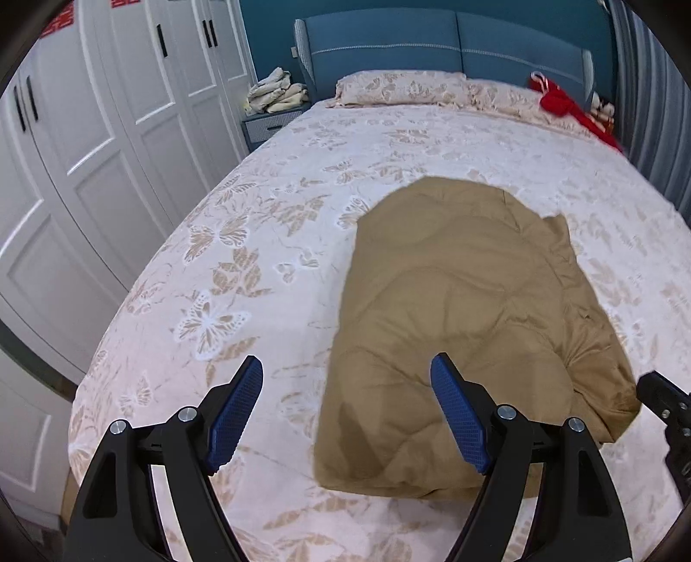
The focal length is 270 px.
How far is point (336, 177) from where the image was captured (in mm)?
550

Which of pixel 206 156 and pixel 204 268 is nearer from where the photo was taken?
pixel 204 268

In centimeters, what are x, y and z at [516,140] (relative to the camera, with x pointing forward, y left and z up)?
(67.1, -57.6, 51.0)

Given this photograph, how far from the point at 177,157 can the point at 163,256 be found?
943 millimetres

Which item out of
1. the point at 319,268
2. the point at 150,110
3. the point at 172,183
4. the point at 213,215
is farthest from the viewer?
the point at 172,183

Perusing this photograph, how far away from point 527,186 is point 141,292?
822 mm

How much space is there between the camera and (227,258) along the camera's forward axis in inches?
16.11

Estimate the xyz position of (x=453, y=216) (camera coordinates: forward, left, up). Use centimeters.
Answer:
(23.2, -10.0, 6.9)

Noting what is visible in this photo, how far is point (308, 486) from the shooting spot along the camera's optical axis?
192 millimetres

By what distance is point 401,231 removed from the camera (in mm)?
245

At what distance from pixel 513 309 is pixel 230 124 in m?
1.80

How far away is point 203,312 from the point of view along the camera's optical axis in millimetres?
339

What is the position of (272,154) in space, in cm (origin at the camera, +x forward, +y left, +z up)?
(71.0, 22.4, 40.6)

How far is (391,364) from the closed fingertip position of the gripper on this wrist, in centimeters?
5.5

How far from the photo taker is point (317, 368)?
27.3cm

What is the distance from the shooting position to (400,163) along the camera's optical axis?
56.8 centimetres

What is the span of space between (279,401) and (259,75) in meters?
2.11

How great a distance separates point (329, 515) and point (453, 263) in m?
0.24

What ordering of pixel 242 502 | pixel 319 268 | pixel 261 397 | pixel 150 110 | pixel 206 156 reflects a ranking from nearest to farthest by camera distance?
pixel 242 502, pixel 261 397, pixel 319 268, pixel 150 110, pixel 206 156

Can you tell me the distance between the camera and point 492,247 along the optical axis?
20.1 centimetres

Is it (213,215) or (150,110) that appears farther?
(150,110)

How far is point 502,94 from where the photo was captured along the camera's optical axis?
0.87 metres

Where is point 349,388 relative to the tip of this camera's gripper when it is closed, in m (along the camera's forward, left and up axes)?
(0.043, -0.002, -0.032)

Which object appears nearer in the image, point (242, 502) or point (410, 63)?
point (242, 502)

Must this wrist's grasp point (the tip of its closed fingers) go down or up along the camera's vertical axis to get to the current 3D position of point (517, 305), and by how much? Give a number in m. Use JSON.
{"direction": "up", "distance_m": 0.024}

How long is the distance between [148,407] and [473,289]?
37.8 centimetres

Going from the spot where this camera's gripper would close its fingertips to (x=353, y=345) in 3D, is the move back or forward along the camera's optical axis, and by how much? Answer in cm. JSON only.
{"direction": "forward", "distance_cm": 6.3}
